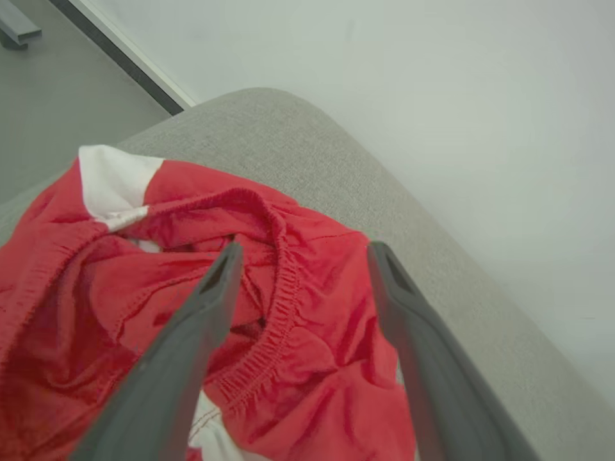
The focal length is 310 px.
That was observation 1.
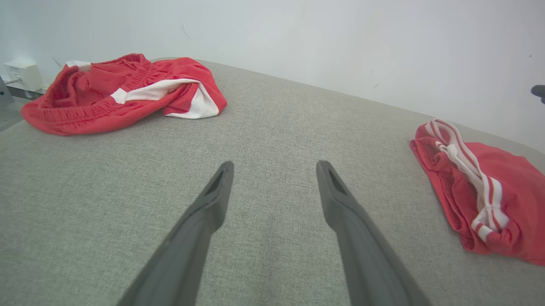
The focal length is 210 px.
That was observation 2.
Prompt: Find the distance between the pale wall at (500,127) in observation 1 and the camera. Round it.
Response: 39 cm

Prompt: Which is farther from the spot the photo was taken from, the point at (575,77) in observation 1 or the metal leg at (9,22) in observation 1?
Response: The metal leg at (9,22) in observation 1

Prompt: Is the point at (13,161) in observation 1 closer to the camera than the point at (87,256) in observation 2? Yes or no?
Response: No

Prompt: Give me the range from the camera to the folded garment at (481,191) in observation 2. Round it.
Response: 20 cm

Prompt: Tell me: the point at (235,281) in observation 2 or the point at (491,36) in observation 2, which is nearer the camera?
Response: The point at (235,281) in observation 2

